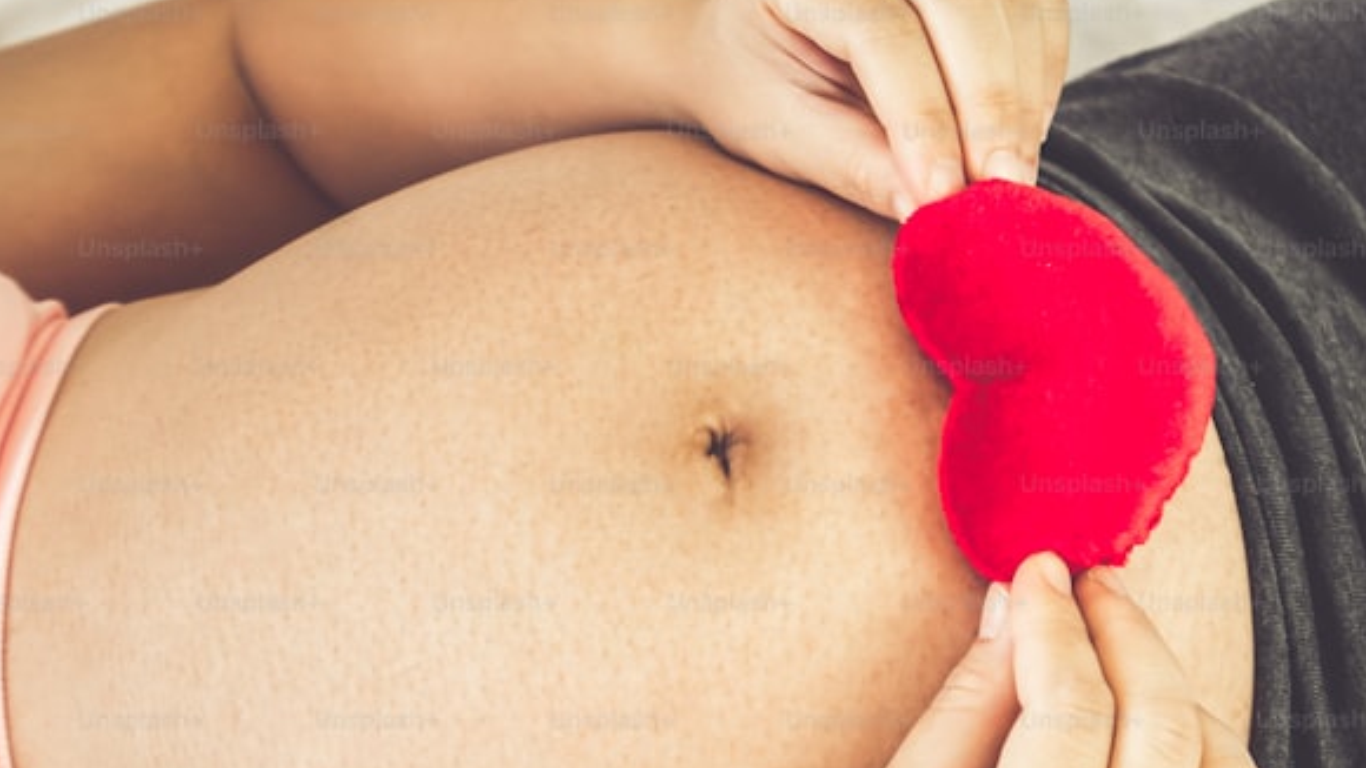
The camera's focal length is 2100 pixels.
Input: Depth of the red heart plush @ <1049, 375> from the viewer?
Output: around 0.477 m
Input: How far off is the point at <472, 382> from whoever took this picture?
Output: around 0.516 m
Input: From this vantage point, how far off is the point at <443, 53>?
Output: around 0.621 m
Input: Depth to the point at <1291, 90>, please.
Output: around 0.622 m
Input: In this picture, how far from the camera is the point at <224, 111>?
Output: around 0.660 m
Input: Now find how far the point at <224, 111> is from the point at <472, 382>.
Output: around 0.206 m
